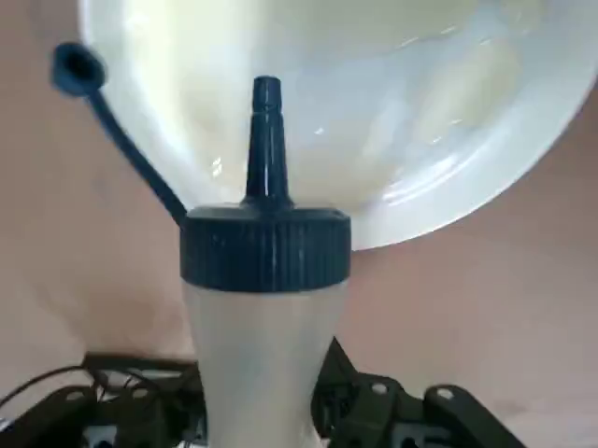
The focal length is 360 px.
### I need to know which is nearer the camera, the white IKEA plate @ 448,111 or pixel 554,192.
white IKEA plate @ 448,111

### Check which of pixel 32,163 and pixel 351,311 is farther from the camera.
pixel 351,311

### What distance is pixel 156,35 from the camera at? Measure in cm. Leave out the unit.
13.7

